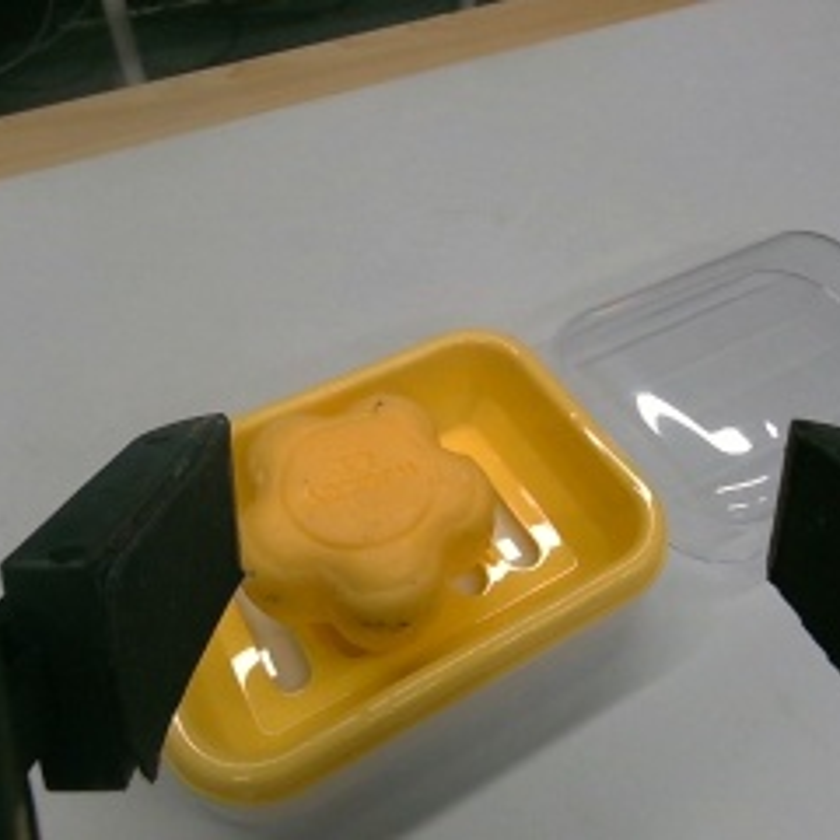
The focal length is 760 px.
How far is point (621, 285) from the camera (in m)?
0.295
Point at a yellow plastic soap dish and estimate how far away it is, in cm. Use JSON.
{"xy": [299, 698], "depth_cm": 18.8}
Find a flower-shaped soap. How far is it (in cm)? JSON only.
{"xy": [365, 516], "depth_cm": 17.5}
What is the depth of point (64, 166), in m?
0.332
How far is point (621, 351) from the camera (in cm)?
27.3
